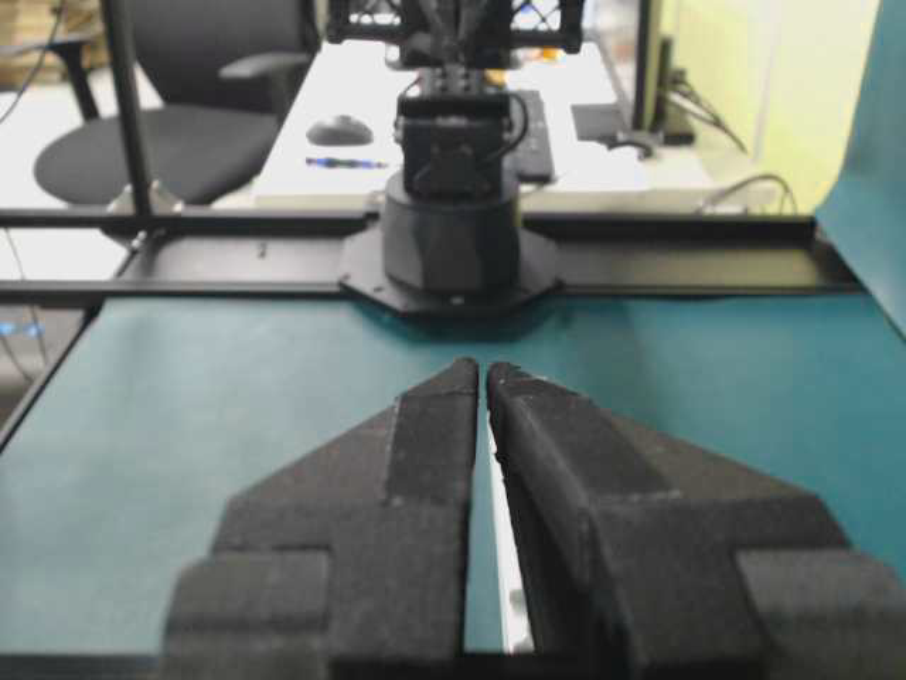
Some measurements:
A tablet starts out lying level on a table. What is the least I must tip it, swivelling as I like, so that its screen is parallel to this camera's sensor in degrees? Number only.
60
